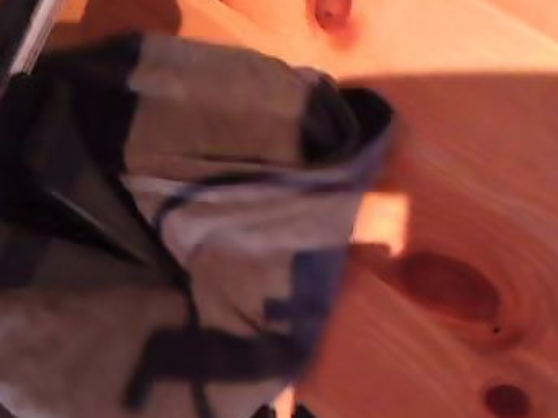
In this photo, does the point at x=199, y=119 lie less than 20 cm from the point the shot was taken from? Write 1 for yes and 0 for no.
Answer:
0
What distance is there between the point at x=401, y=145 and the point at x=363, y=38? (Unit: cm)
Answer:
4.1 cm
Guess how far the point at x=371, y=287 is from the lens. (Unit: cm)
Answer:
25.8 cm
